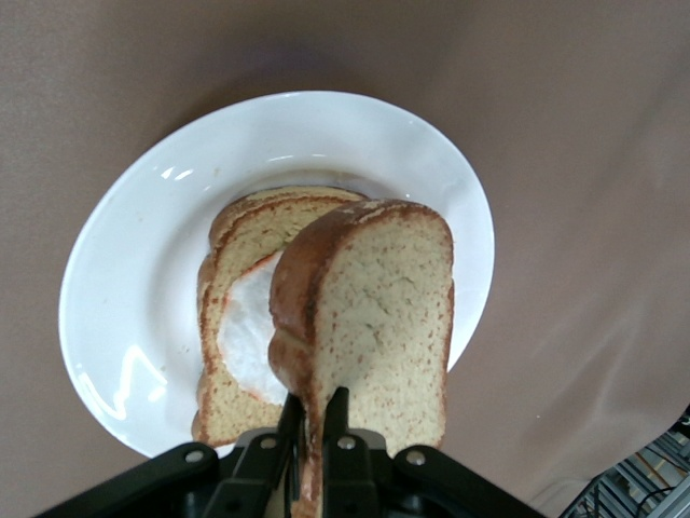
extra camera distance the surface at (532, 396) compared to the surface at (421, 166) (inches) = 7
